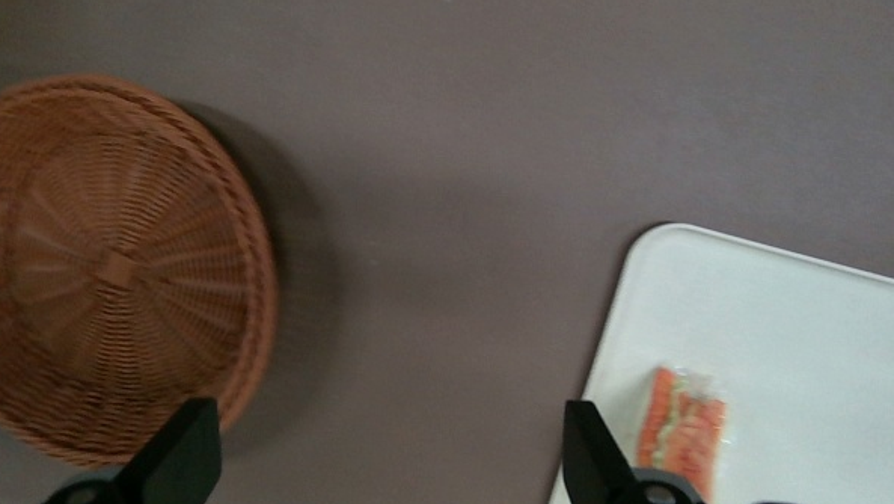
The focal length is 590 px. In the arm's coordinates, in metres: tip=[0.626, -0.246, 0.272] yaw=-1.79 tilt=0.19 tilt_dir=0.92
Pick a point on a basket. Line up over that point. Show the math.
Basket: at (95, 266)
Spot straight below the gripper: (484, 259)
Error right in the picture: about -0.306 m
Error up in the picture: about -0.009 m
Picture right, in the arm's axes = (cos(yaw), sin(yaw)) = (cos(-1.79), sin(-1.79)) = (-0.217, -0.976)
Picture up, in the arm's axes = (-sin(yaw), cos(yaw)) = (0.976, -0.217)
Move = error right * picture right + error up * picture up = -0.306 * (-0.217, -0.976) + (-0.009) * (0.976, -0.217) = (0.058, 0.301) m
New position = tip + move = (0.626, -0.246) + (0.058, 0.301) = (0.684, 0.055) m
Length of the move = sqrt(0.058^2 + 0.301^2) = 0.307 m
Lined up before moving (within 0.02 m)? 0.307 >= 0.02, so no
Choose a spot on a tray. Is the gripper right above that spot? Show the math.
Tray: at (813, 334)
Spot straight below the gripper: (484, 259)
Error right in the picture: about 0.223 m
Error up in the picture: about -0.048 m
Picture right, in the arm's axes = (cos(yaw), sin(yaw)) = (cos(-1.79), sin(-1.79)) = (-0.217, -0.976)
Picture up, in the arm's axes = (-sin(yaw), cos(yaw)) = (0.976, -0.217)
Move = error right * picture right + error up * picture up = 0.223 * (-0.217, -0.976) + (-0.048) * (0.976, -0.217) = (-0.095, -0.207) m
New position = tip + move = (0.626, -0.246) + (-0.095, -0.207) = (0.531, -0.453) m
Length of the move = sqrt((-0.095)^2 + (-0.207)^2) = 0.228 m
Lined up (within 0.02 m)? 0.228 >= 0.02, so no
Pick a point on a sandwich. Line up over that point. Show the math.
Sandwich: at (685, 417)
Spot straight below the gripper: (484, 259)
Error right in the picture: about 0.134 m
Error up in the picture: about -0.097 m
Picture right, in the arm's axes = (cos(yaw), sin(yaw)) = (cos(-1.79), sin(-1.79)) = (-0.217, -0.976)
Picture up, in the arm's axes = (-sin(yaw), cos(yaw)) = (0.976, -0.217)
Move = error right * picture right + error up * picture up = 0.134 * (-0.217, -0.976) + (-0.097) * (0.976, -0.217) = (-0.124, -0.110) m
New position = tip + move = (0.626, -0.246) + (-0.124, -0.110) = (0.502, -0.356) m
Length of the move = sqrt((-0.124)^2 + (-0.110)^2) = 0.166 m
Lined up before moving (within 0.02 m)? 0.166 >= 0.02, so no
